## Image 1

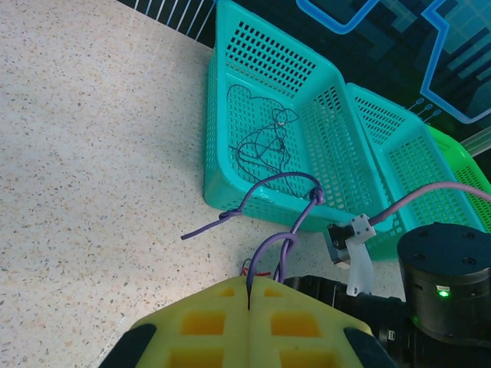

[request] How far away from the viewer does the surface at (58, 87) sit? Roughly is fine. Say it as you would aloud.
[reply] Three hundred forty-four millimetres.
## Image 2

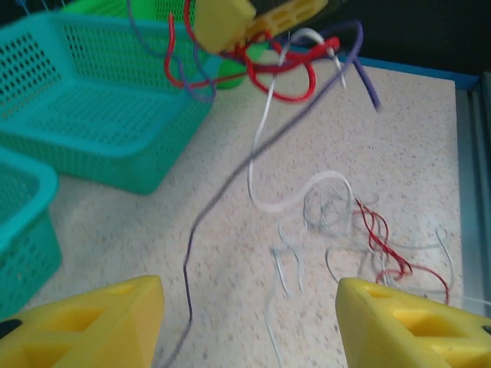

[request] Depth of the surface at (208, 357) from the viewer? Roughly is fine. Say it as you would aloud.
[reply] Two hundred thirty-seven millimetres.
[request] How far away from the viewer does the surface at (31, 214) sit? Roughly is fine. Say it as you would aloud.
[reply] Two hundred nine millimetres.
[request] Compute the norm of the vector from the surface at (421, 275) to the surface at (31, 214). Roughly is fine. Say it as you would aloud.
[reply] Three hundred twenty-nine millimetres.
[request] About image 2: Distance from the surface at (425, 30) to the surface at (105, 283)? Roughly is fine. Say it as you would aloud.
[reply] Six hundred twenty-six millimetres.
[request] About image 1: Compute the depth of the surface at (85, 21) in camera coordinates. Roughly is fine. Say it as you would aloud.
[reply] Four hundred twenty millimetres.
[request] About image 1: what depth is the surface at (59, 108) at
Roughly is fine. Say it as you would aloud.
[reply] Three hundred thirty-two millimetres.
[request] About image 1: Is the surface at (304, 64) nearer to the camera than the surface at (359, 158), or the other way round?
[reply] The surface at (359, 158).
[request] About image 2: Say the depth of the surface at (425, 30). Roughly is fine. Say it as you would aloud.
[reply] Five hundred twenty millimetres.
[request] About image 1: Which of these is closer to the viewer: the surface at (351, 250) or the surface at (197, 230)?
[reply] The surface at (351, 250).
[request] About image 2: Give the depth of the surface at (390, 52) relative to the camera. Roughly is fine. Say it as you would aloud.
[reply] Five hundred sixty-eight millimetres.
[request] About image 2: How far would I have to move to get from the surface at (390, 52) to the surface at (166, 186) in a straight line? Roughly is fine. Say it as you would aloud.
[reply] Four hundred ninety-seven millimetres.
